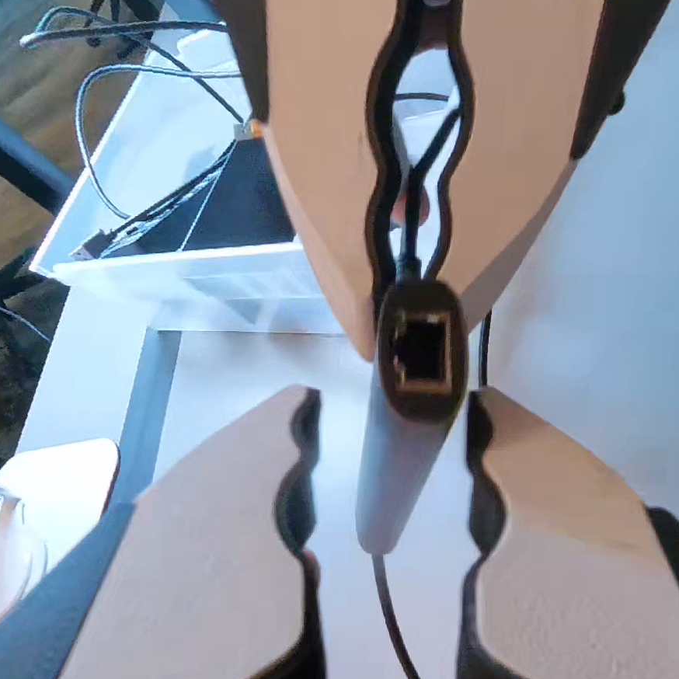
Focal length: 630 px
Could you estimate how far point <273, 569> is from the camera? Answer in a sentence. The depth is 7.9 cm.
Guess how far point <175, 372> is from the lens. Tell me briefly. Around 50.4 cm.
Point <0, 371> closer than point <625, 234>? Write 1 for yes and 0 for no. 0
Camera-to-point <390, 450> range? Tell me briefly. Roughly 11.2 cm from the viewpoint.
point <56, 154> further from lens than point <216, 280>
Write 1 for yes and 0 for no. 1
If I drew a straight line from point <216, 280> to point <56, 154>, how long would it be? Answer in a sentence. I'd say 330.3 cm.
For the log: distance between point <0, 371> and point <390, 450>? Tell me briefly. About 261.2 cm, straight-line.
